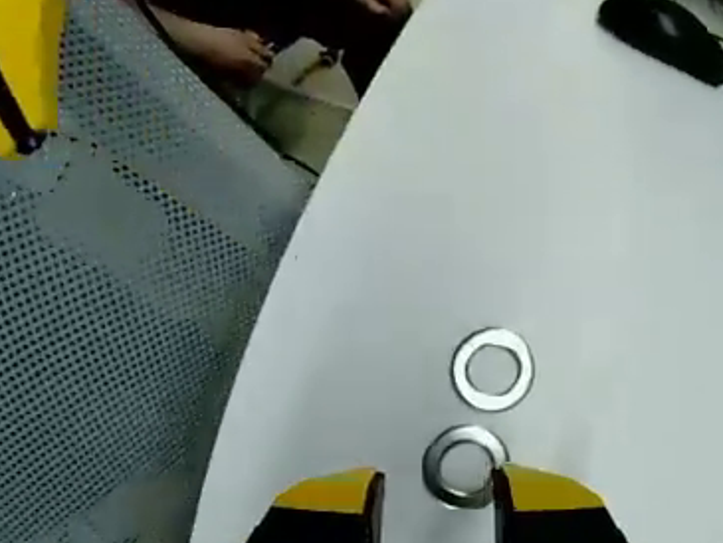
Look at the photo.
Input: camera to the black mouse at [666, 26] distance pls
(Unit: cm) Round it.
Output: 21
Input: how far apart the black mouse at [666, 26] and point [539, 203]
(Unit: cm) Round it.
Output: 20
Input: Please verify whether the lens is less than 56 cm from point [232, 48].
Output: no
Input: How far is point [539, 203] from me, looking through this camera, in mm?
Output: 197
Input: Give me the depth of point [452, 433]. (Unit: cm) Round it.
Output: 16
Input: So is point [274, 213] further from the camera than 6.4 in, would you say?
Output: yes
